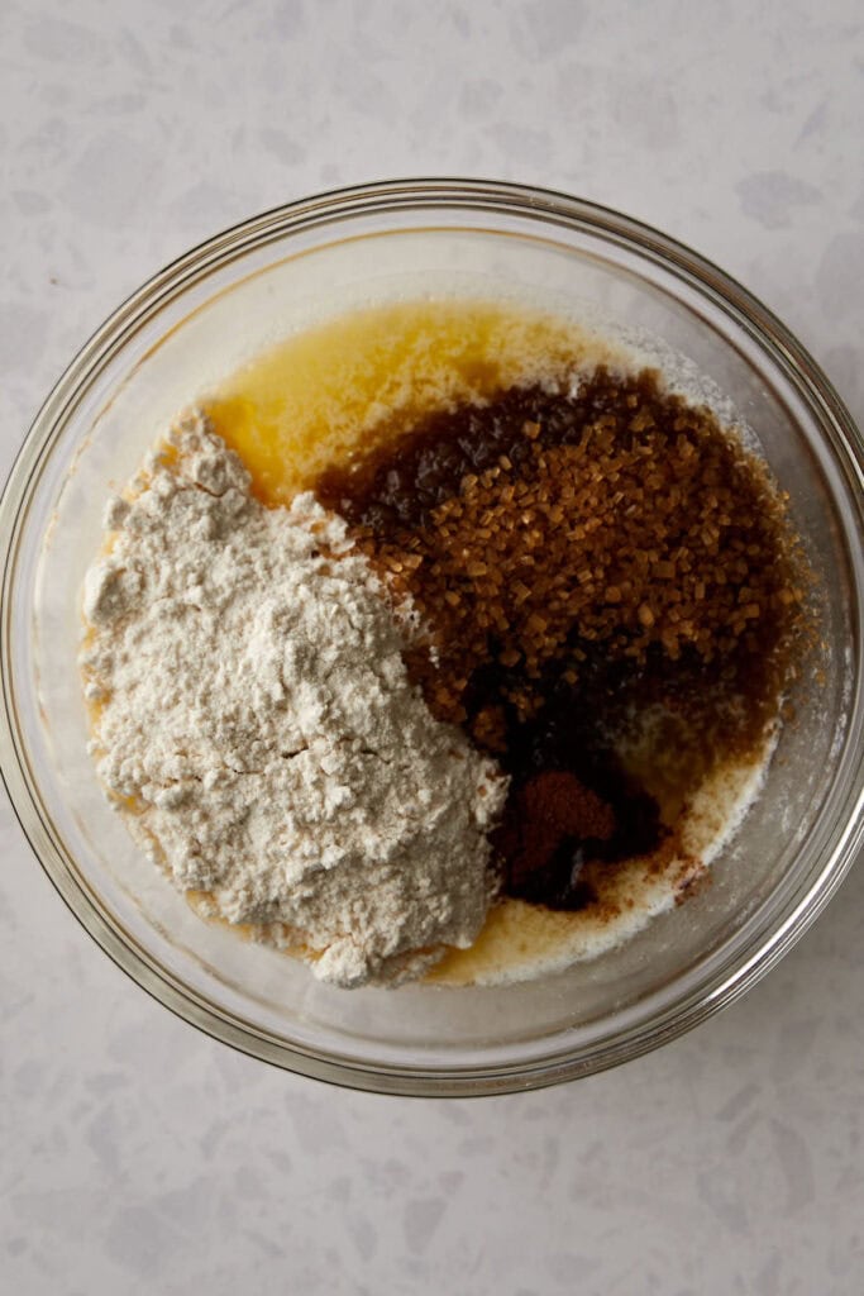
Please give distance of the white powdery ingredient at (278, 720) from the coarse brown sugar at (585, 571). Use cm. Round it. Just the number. 8
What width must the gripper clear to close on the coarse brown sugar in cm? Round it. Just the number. 12
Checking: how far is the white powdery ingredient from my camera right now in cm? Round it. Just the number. 33
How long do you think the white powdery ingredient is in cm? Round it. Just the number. 13
